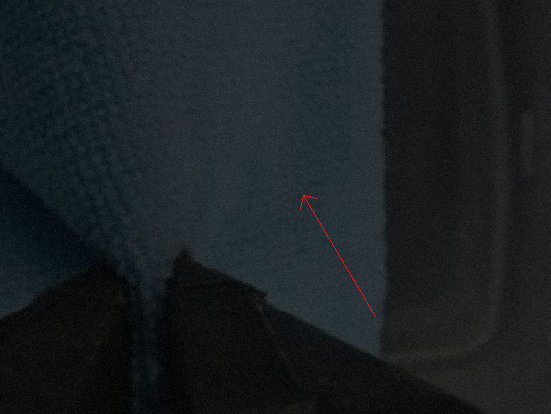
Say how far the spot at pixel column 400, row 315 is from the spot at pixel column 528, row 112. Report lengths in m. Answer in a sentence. The Euclidean distance from the spot at pixel column 400, row 315 to the spot at pixel column 528, row 112 measures 0.065 m.
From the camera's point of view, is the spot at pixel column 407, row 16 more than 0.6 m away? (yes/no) No.
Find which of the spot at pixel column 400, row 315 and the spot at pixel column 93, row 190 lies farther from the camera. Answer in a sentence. Of the two, the spot at pixel column 400, row 315 and the spot at pixel column 93, row 190, the farther is the spot at pixel column 400, row 315.
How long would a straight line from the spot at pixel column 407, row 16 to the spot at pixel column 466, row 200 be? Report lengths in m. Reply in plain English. Straight-line distance, the spot at pixel column 407, row 16 to the spot at pixel column 466, row 200: 0.052 m.
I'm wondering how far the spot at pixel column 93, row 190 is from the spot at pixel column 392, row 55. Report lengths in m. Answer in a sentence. In the real scene, the spot at pixel column 392, row 55 and the spot at pixel column 93, row 190 are separated by 0.160 m, point to point.
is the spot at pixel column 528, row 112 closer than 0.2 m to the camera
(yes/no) No.
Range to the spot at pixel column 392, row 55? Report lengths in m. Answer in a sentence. The distance from the camera to the spot at pixel column 392, row 55 comes out to 0.293 m.
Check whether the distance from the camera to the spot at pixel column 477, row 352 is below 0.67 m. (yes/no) Yes.
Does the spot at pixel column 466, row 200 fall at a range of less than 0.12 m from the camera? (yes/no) No.
